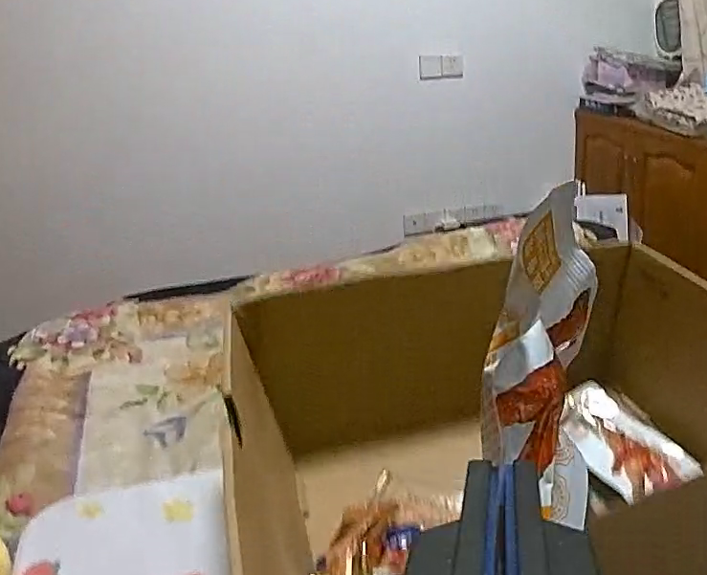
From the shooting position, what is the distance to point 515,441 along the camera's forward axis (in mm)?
115

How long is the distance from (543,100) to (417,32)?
0.60 meters

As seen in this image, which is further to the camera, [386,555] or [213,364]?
[213,364]

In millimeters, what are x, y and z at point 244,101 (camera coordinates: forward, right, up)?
(1952, -401, 634)

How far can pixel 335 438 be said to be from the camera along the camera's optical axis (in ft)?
1.39

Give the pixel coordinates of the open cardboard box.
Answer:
(264, 440)

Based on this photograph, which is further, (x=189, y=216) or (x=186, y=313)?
(x=189, y=216)

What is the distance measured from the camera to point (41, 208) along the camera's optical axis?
1.91m

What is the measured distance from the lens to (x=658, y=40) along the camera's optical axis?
209.9 cm

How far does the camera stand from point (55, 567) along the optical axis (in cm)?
33.5

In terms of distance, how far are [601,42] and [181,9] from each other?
1623 millimetres

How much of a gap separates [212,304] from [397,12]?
1253 mm

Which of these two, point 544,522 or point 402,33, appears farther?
point 402,33

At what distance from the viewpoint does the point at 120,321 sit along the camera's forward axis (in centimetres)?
125.6

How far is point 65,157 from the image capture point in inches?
73.61

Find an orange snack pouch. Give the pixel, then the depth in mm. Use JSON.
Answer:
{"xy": [541, 323], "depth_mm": 124}

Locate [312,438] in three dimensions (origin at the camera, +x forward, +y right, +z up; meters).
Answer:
(0.420, -0.033, -0.108)

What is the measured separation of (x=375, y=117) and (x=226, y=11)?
673 mm

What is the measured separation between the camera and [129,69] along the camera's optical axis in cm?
181.3
